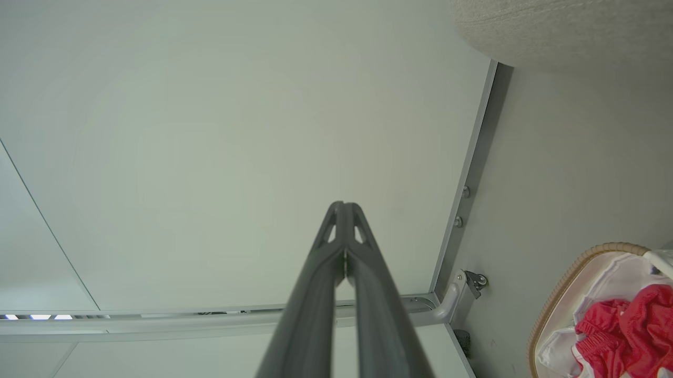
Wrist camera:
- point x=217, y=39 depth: 526 mm
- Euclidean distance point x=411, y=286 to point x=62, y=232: 1085 mm
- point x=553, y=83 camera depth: 508 mm
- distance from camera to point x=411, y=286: 919 mm
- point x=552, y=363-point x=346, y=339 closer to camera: point x=552, y=363
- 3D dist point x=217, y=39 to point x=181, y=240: 547 mm
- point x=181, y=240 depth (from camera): 737 mm
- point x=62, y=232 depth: 681 mm
